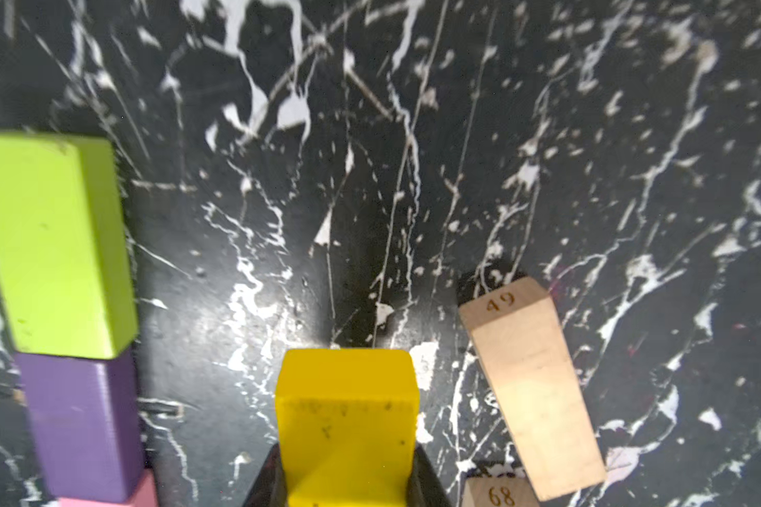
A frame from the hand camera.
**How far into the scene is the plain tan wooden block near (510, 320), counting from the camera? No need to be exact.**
10 centimetres

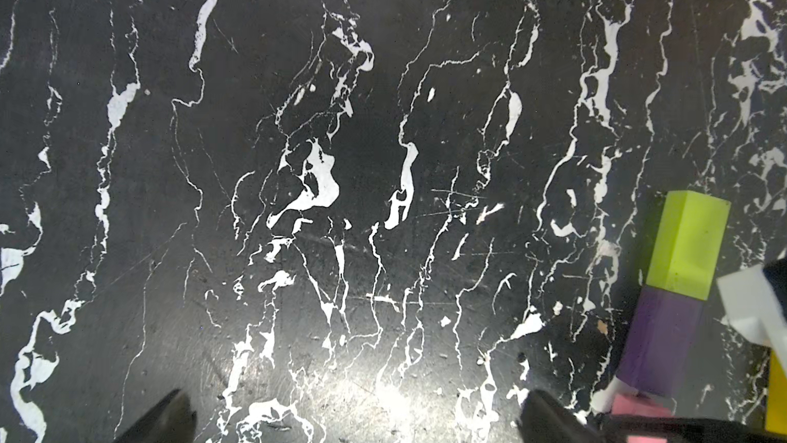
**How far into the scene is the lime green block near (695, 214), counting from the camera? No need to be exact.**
21 centimetres

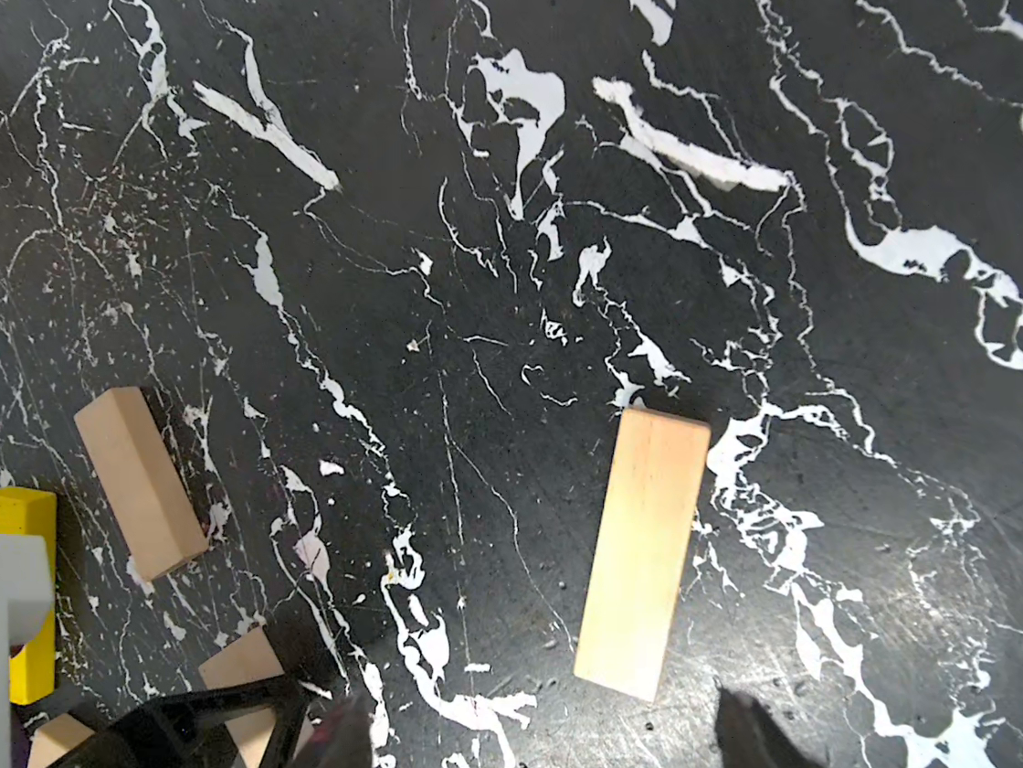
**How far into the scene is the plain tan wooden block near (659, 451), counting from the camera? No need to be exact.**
20 centimetres

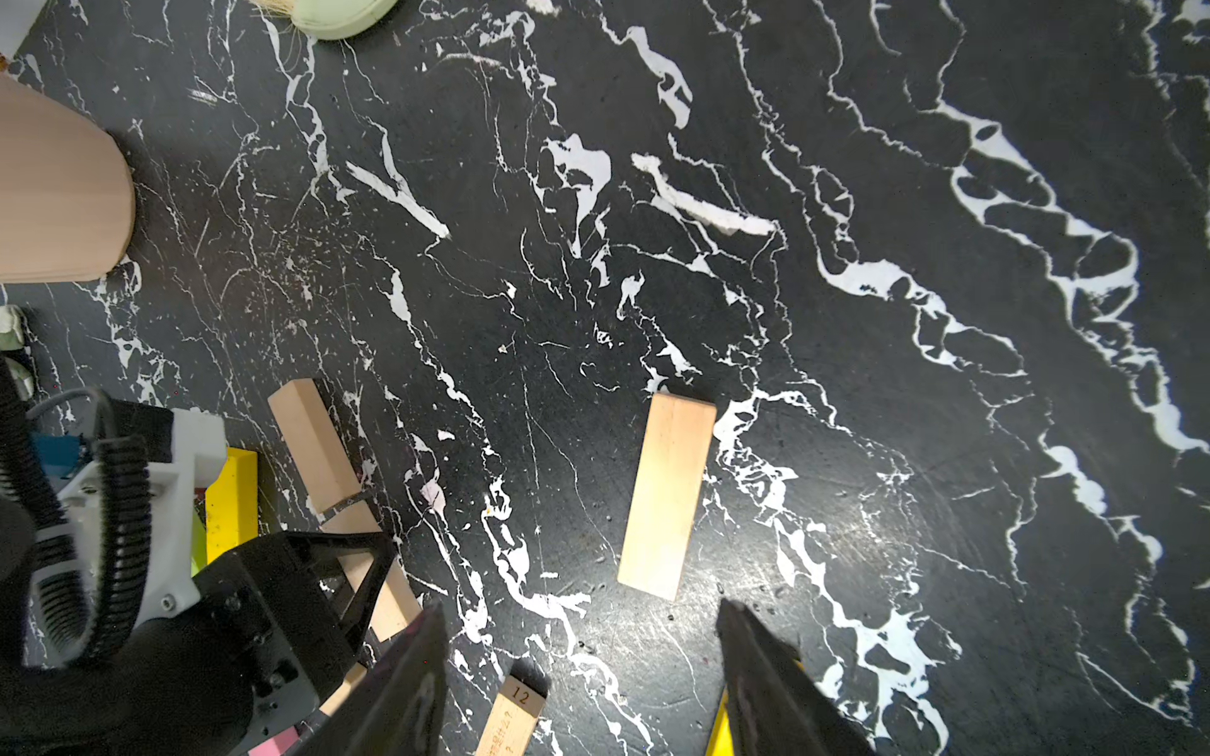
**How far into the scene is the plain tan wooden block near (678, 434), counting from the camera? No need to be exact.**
20 centimetres

